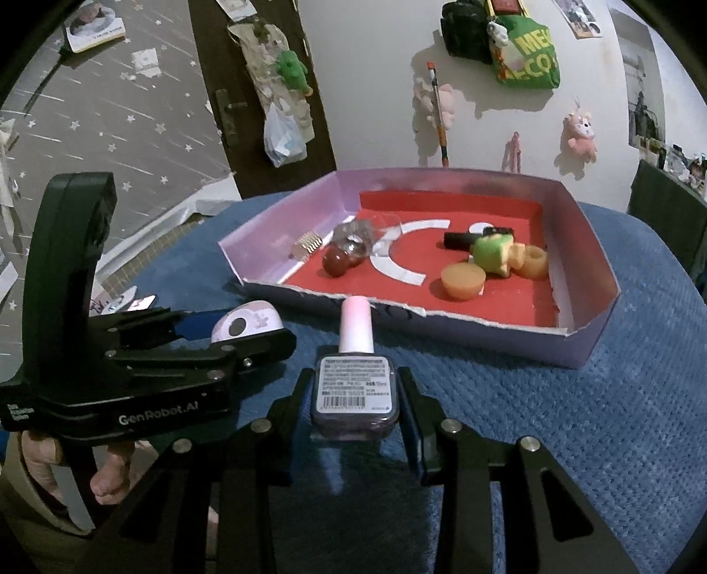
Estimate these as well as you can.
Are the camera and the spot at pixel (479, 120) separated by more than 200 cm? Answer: nope
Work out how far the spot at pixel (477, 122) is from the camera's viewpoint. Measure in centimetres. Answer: ~102.8 cm
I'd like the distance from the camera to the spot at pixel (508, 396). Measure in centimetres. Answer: ~14.2 cm
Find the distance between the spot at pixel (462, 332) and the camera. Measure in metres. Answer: ~0.160 m
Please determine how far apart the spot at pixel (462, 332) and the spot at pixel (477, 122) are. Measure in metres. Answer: ~1.395 m
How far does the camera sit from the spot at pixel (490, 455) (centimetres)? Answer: ~6.7 cm
